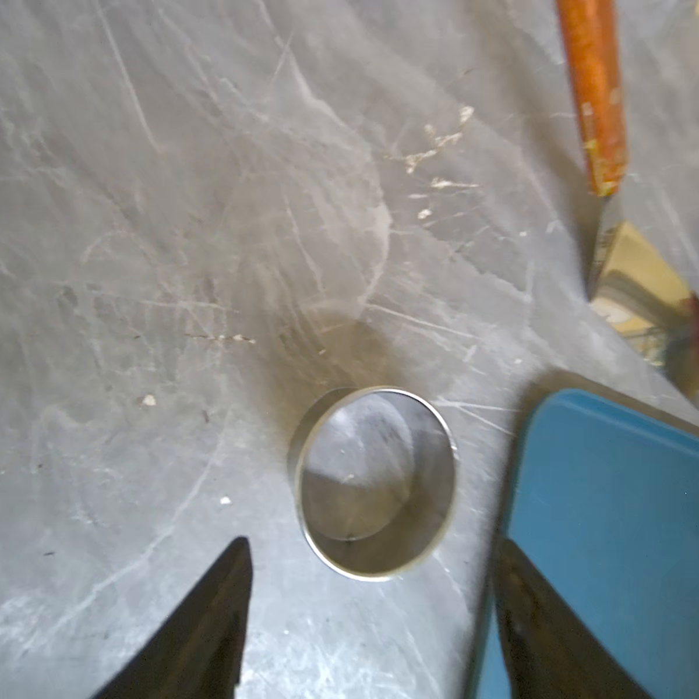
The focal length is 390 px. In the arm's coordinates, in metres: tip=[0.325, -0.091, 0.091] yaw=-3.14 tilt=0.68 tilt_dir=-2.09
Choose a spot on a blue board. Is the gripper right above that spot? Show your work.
Blue board: pixel (656, 525)
Spot straight below the gripper: (296, 479)
Error right in the picture ≈ 0.231 m
Error up in the picture ≈ -0.046 m
Picture right, in the arm's axes = (cos(yaw), sin(yaw)) = (cos(-3.14), sin(-3.14)) = (-1.000, -0.002)
Picture up, in the arm's axes = (-sin(yaw), cos(yaw)) = (0.002, -1.000)
Move = error right × picture right + error up × picture up = 0.231 × (-1.000, -0.002) + (-0.046) × (0.002, -1.000) = (-0.231, 0.046) m
Target = tip + move = (0.325, -0.091) + (-0.231, 0.046) = (0.094, -0.045) m
Length of the move = √((-0.231)² + 0.046²) = 0.236 m
Lined up (within 0.02 m)? 0.236 ≥ 0.02, so no
